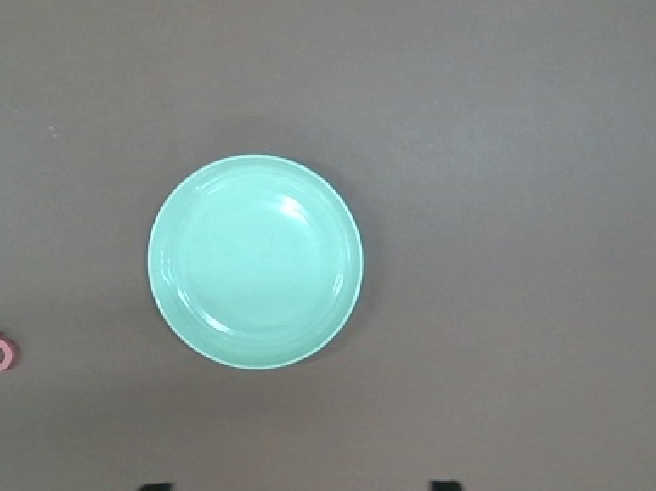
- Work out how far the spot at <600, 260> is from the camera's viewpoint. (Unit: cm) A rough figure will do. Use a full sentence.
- The camera sees the spot at <600, 260> at a depth of 62 cm.
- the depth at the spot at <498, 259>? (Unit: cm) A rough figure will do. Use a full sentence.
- The spot at <498, 259> appears at a camera distance of 62 cm.
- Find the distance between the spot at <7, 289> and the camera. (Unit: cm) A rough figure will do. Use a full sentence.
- In this image, the depth of the spot at <7, 289> is roughly 64 cm.
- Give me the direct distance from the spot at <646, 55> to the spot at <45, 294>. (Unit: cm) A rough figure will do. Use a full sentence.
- The vector from the spot at <646, 55> to the spot at <45, 294> has a length of 61 cm.
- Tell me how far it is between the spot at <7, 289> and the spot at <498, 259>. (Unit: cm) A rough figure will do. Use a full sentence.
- The distance separating the spot at <7, 289> and the spot at <498, 259> is roughly 47 cm.
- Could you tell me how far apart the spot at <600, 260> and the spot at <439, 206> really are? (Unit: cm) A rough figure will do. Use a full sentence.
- The distance from the spot at <600, 260> to the spot at <439, 206> is 16 cm.
